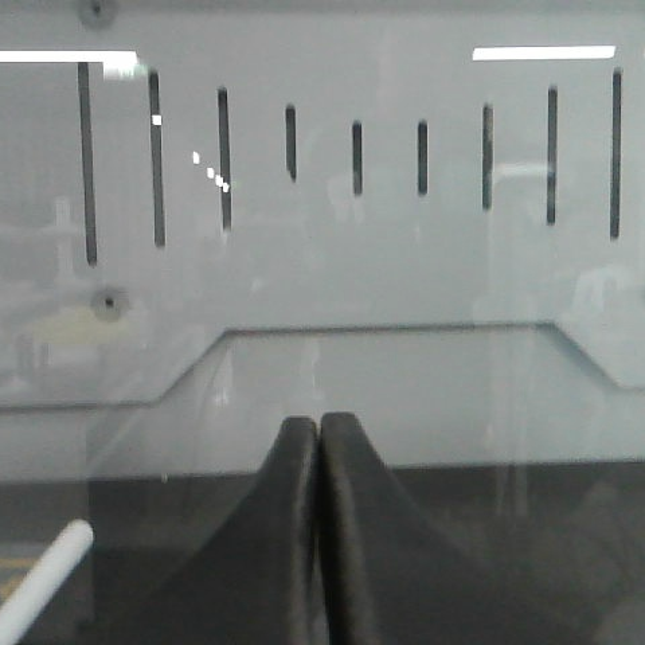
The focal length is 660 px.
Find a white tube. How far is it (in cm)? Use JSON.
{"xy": [15, 617], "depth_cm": 61.5}
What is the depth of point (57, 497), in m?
0.97
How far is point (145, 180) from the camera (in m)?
0.97
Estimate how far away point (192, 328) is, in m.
0.99
